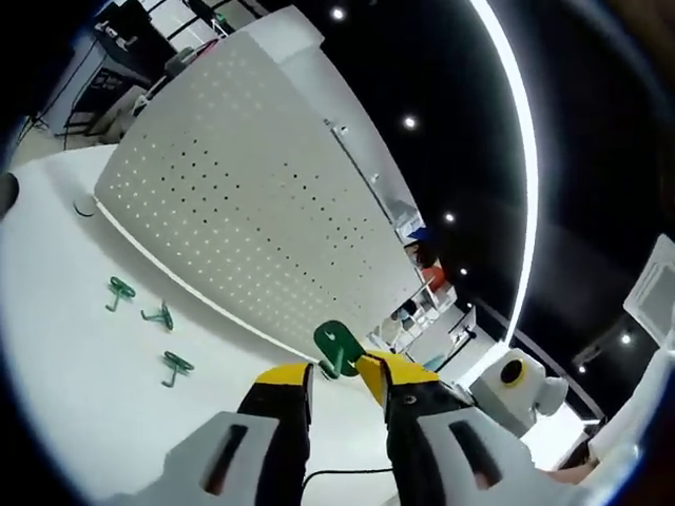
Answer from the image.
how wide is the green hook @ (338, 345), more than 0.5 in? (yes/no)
Yes

